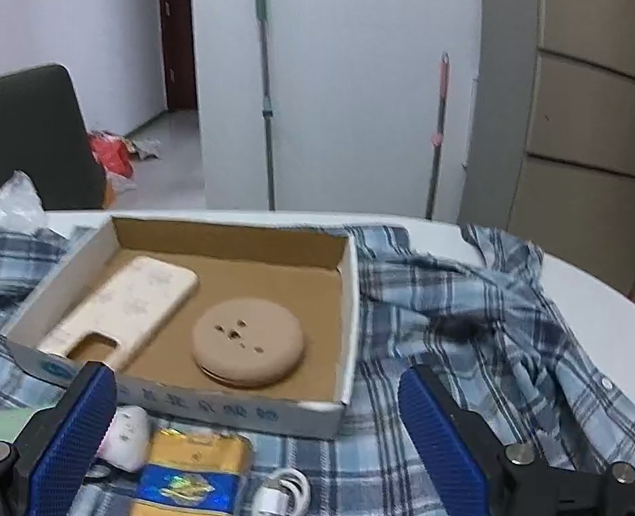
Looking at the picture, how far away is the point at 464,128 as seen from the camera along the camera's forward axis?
132.6cm

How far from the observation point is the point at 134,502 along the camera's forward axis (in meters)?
0.172

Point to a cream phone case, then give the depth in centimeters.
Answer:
(121,311), 30.3 centimeters

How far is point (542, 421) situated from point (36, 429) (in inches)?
10.25

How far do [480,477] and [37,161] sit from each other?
1193 mm

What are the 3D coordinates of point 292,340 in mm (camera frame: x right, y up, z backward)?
(-17, -58, -290)

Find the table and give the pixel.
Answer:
(610, 298)

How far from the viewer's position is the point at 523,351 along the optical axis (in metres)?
0.249

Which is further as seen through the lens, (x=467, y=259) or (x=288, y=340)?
(x=467, y=259)

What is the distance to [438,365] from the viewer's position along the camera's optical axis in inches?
11.71

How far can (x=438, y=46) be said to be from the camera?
3.896 ft

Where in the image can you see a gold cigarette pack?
(185, 504)

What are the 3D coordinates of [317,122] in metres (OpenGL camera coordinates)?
(0.007, 0.453, -1.347)

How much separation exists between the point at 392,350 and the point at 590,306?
246mm

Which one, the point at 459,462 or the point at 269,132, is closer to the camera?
the point at 459,462

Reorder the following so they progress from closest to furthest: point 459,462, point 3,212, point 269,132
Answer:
point 459,462, point 3,212, point 269,132

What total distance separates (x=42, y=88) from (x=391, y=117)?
106.7cm

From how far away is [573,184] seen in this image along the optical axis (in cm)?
89.1

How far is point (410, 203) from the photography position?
1.482 metres

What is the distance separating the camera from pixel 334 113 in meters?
1.328
